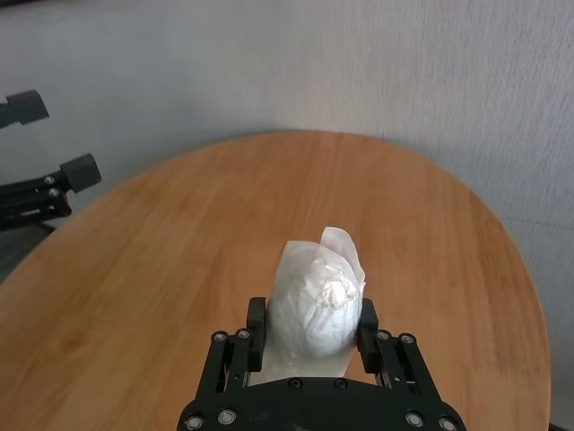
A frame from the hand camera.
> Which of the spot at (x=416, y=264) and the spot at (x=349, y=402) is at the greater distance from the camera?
The more distant is the spot at (x=416, y=264).
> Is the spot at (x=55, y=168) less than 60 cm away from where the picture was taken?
nope
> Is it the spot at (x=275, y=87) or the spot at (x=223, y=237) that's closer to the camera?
The spot at (x=223, y=237) is closer.
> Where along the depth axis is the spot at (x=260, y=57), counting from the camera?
The spot at (x=260, y=57) sits about 52.1 cm away.
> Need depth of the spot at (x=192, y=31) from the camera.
It's 55.0 cm away.
